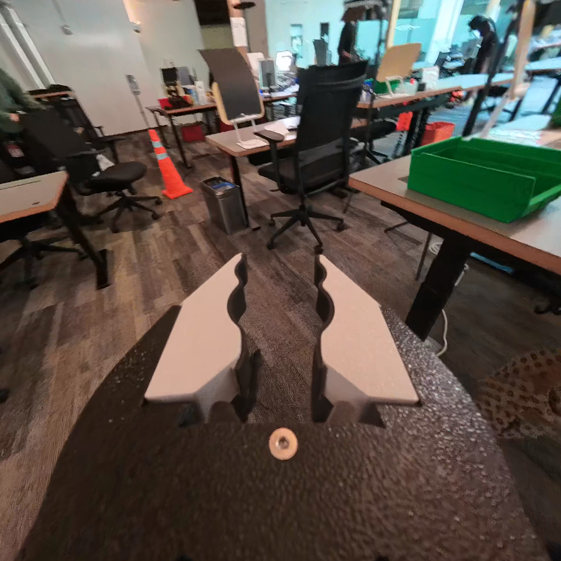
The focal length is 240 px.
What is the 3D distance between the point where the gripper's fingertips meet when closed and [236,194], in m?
1.994

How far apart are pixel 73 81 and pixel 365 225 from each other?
6877 mm

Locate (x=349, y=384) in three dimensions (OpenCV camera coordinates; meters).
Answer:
(0.019, 0.029, 0.066)

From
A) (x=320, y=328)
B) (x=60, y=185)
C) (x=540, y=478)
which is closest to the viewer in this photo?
(x=540, y=478)

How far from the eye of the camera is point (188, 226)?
2346mm

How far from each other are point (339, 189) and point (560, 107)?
1.671m

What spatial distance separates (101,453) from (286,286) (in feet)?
5.044

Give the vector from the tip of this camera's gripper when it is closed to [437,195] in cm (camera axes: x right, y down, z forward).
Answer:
(41.9, -21.1, 47.6)

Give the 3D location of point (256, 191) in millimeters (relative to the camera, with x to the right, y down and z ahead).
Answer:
(-293, -1064, 2823)

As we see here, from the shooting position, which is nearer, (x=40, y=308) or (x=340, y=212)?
(x=40, y=308)

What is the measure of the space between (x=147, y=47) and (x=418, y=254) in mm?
6940

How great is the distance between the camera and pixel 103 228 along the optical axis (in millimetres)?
2464

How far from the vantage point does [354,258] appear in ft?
5.700

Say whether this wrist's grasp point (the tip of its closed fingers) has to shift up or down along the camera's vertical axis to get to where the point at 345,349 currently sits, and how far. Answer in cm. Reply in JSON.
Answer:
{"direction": "down", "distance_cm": 3.7}

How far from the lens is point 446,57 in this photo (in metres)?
4.643

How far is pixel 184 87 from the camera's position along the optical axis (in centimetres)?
337.6

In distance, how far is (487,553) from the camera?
0.037 m

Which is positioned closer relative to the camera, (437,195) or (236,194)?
(437,195)

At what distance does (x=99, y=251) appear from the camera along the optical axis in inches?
81.96

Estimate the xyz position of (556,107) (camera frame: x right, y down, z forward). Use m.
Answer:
(1.239, -0.775, 1.055)

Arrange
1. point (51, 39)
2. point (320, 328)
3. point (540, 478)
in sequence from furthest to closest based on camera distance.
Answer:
point (51, 39) → point (320, 328) → point (540, 478)

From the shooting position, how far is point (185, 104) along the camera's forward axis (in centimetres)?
333.0

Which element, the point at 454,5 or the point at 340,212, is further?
the point at 454,5

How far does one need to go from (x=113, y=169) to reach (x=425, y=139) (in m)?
3.921

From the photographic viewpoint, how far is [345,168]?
1.657 m

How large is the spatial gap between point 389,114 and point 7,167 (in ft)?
10.161

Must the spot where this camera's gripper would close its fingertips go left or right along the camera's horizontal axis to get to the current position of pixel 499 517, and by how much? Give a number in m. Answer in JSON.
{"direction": "right", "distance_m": 0.040}
